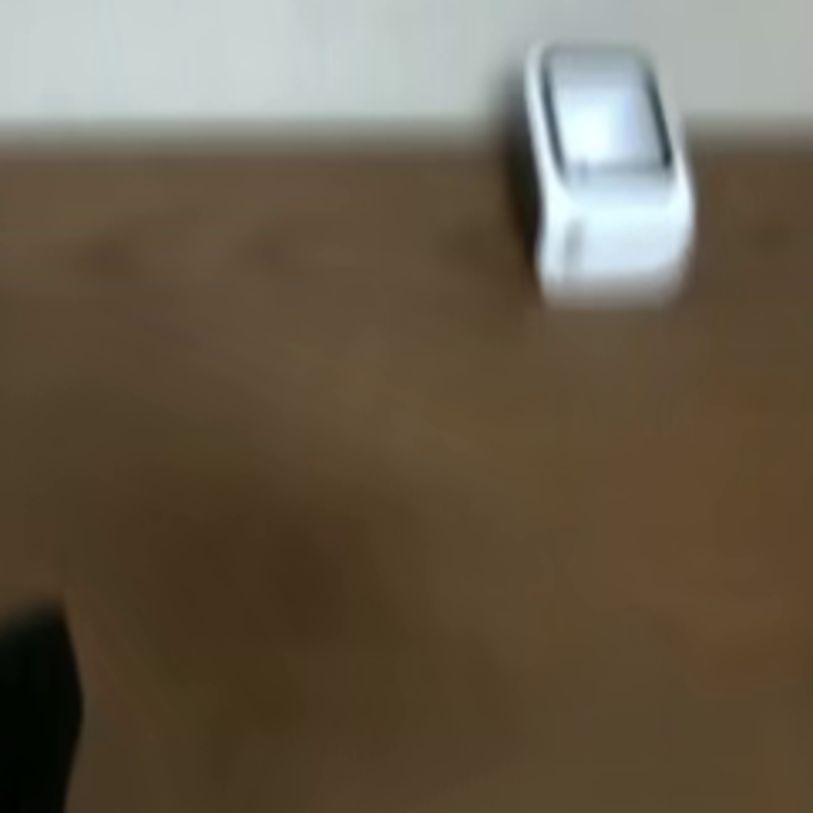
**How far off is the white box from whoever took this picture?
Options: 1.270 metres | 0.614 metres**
0.614 metres

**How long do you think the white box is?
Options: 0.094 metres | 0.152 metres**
0.152 metres

